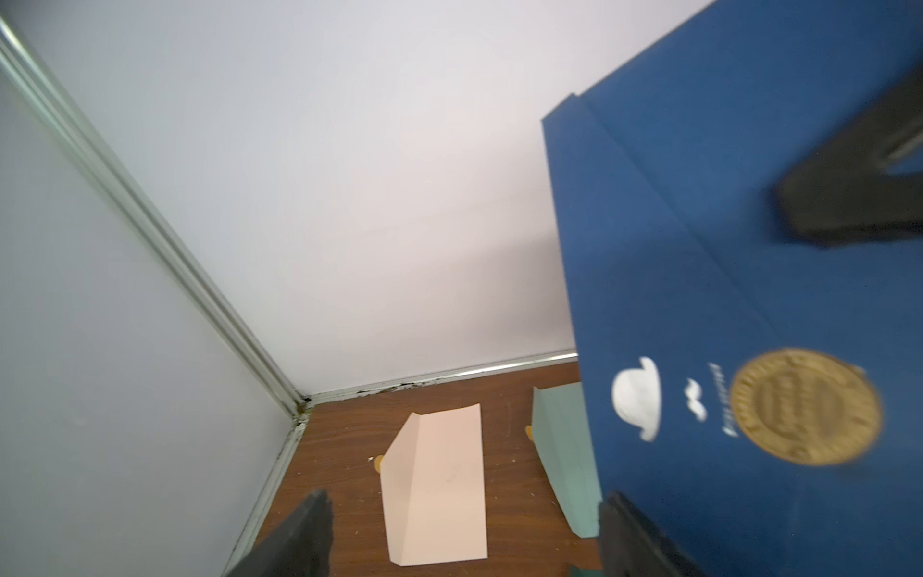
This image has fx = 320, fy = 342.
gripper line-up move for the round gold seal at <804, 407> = right: 79 millimeters, up: 36 millimeters
